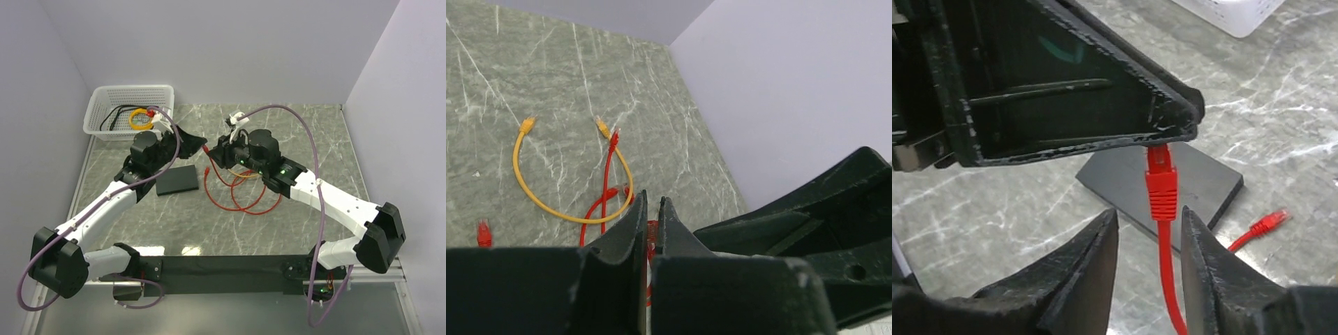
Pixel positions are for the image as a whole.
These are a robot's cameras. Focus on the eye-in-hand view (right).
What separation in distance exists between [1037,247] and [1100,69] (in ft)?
1.180

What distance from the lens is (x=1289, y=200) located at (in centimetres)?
39.1

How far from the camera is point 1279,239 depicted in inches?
14.89

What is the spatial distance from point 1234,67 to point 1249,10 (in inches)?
2.92

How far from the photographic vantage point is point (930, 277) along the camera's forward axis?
19.84 inches

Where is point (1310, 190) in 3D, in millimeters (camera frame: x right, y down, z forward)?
(198, 23, 388)

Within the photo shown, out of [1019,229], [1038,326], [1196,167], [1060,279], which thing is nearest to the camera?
[1038,326]

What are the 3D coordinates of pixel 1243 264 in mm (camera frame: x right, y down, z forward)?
(30, 23, 90)

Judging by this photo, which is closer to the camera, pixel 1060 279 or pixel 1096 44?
pixel 1060 279

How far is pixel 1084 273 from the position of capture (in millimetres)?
92

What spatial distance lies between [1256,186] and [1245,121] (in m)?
0.081

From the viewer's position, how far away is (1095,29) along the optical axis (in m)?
0.143

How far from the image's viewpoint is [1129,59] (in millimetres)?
142

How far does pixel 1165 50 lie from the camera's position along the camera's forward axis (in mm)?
532

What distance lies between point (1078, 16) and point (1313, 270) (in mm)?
327

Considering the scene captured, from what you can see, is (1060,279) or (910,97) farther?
(910,97)

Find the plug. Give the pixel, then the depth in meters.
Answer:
[1160, 187], 0.163 meters

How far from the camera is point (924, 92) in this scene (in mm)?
145
